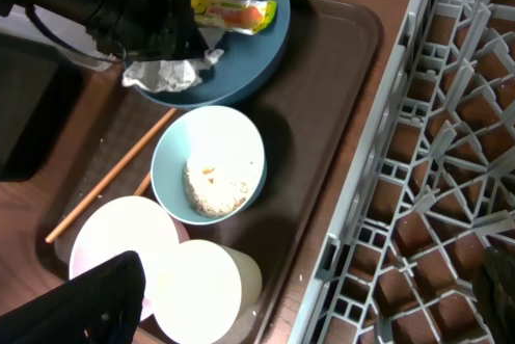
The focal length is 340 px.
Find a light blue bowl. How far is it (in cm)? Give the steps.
Location: (214, 132)
Edges: (151, 184), (262, 146)
Size in pixels = sqrt((262 - 151)^2 + (184 - 146)^2) = 117 px
Real size ≈ 11.7 cm
Distance = focal length * real size / size in pixels = 340 * 11.7 / 117 = 34.0 cm
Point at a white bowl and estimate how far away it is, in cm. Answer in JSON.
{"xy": [131, 225], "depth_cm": 33.3}
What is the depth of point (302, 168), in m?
0.356
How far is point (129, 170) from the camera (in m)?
0.399
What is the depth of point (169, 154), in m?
0.353
